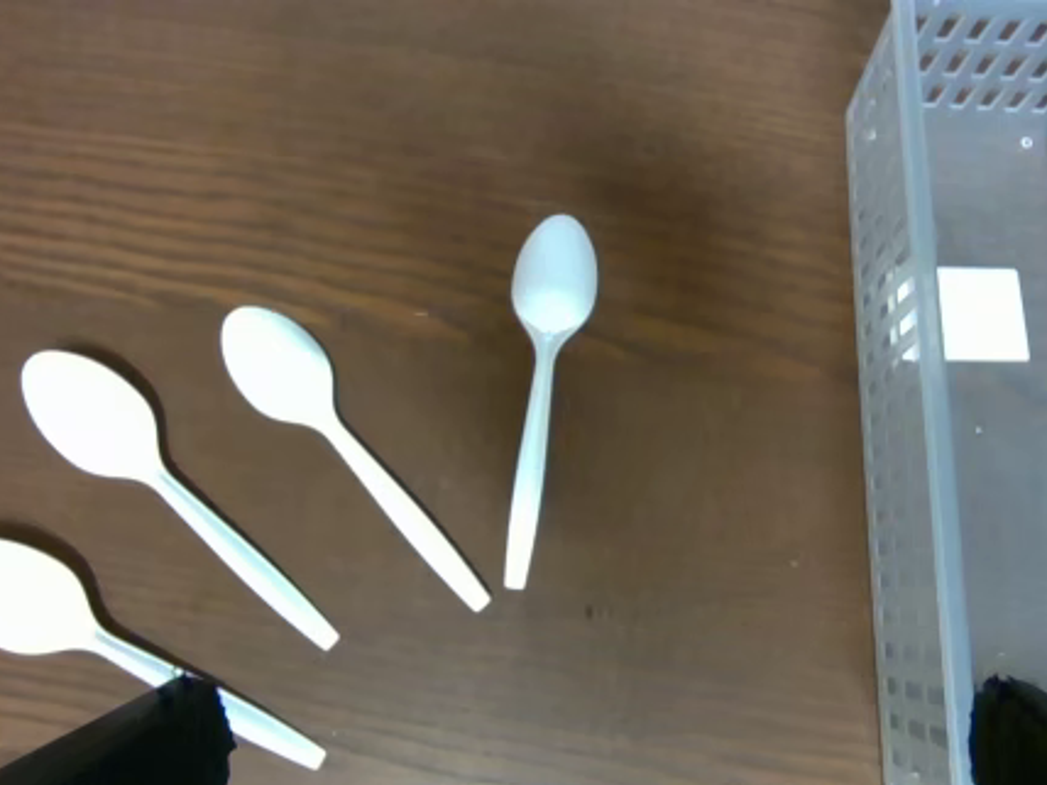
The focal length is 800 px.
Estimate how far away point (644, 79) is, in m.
0.38
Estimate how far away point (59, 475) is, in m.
0.33
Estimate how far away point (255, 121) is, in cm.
36.6
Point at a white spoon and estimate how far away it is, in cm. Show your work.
Pixel: (86, 407)
Opposite edges: (33, 355), (327, 649)
Size in the image = √((327 − 33)² + (649 − 355)²) = 416 px
Actual size ≈ 17.4 cm
Distance = focal length × actual size ÷ size in the image = 800 × 17.4 ÷ 416 = 33.5 cm
